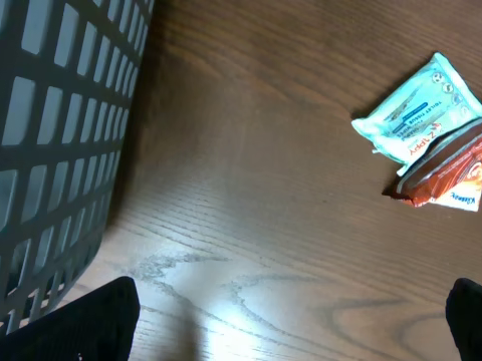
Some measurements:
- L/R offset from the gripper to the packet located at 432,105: 15 cm right
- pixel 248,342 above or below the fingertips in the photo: below
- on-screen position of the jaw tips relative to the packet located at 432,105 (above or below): below
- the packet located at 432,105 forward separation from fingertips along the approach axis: 27 cm
